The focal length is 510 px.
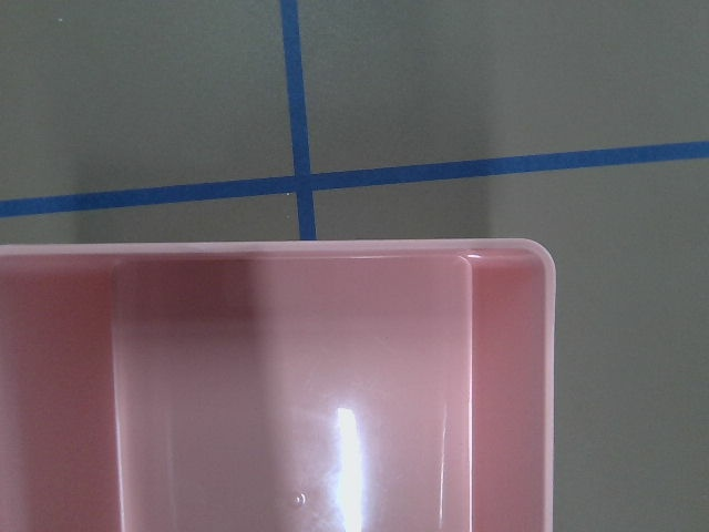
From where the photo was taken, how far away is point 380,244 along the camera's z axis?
214 millimetres

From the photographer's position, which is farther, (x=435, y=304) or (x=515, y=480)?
(x=435, y=304)

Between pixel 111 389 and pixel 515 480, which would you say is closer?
pixel 515 480

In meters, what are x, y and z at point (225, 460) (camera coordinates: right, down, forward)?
(-0.082, 0.123, 0.322)

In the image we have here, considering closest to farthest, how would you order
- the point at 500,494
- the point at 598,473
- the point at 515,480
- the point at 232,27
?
the point at 515,480 → the point at 500,494 → the point at 232,27 → the point at 598,473

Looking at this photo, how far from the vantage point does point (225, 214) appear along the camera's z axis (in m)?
0.32

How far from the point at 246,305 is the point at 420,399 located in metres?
0.12

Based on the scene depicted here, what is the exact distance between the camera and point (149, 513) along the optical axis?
0.32 m

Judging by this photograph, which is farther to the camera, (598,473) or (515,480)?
(598,473)

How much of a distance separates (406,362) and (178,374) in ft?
0.46

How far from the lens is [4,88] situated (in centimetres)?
30.9

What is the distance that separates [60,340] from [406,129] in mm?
226

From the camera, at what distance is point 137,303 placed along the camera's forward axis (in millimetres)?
314

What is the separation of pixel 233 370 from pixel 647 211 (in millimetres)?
276

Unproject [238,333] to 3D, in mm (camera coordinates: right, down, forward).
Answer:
(-72, 42, 317)

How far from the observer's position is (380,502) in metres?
0.32

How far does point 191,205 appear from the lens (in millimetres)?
315

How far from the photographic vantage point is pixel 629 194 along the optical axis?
1.041 feet

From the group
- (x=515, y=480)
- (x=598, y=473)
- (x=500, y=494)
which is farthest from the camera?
(x=598, y=473)

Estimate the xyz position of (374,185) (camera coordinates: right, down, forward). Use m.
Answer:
(0.012, -0.048, 0.315)

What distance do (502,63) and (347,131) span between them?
10.3 cm

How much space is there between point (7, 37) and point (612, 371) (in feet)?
1.40

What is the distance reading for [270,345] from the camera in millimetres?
317
